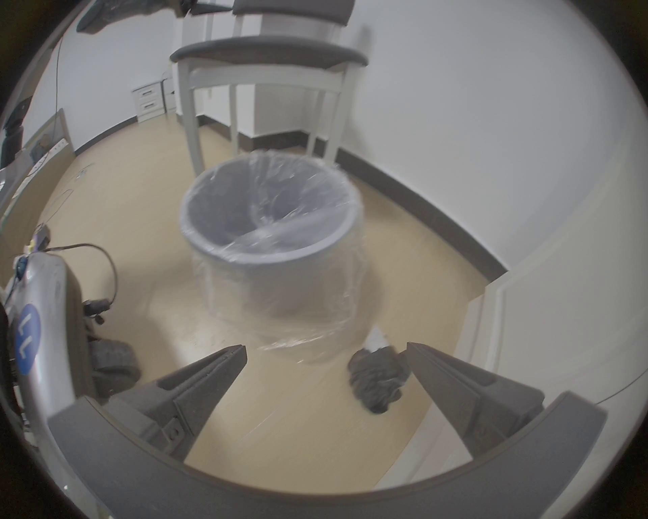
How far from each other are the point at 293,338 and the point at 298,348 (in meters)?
0.022

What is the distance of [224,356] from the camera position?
0.069m

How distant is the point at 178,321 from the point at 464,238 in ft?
3.033

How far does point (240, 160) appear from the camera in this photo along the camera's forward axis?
0.244 meters

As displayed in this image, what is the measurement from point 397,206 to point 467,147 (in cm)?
35.7

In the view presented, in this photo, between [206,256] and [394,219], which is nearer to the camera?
[206,256]

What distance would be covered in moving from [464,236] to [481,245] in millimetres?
77

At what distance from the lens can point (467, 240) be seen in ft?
1.836

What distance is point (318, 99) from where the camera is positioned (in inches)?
20.55

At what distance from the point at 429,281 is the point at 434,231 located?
0.273 m

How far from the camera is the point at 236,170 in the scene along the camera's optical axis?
239mm

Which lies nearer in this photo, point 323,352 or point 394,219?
point 323,352

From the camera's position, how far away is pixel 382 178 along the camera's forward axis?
683 millimetres

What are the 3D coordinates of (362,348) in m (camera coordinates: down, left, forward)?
(0.173, -0.075, 0.317)

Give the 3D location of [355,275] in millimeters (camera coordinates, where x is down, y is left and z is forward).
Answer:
(38, -82, 452)

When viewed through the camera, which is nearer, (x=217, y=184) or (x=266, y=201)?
(x=217, y=184)

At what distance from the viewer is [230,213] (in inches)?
9.92

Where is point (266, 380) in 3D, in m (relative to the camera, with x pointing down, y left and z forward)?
(0.221, 0.107, 0.276)

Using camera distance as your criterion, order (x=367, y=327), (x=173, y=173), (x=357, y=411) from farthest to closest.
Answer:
(x=173, y=173)
(x=367, y=327)
(x=357, y=411)

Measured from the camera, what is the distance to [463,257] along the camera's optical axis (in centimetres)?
59.9

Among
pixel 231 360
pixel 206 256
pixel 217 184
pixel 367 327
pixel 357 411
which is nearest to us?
pixel 231 360

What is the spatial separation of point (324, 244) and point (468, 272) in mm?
686

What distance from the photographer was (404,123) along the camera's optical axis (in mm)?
495
